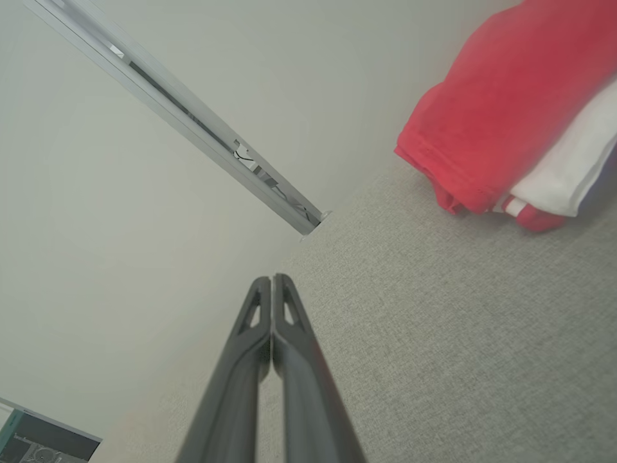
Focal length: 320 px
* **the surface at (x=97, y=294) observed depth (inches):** 29.3
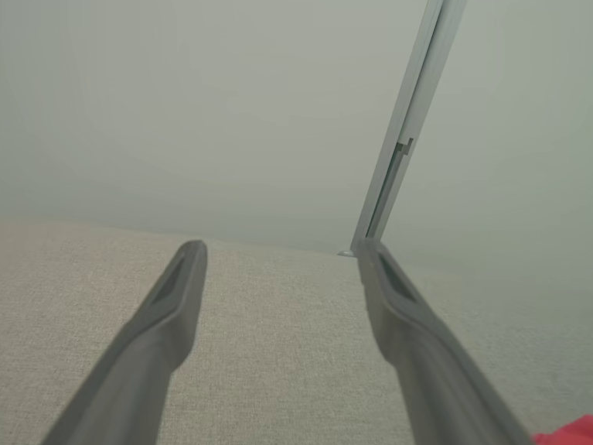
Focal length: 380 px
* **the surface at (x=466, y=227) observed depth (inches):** 34.8
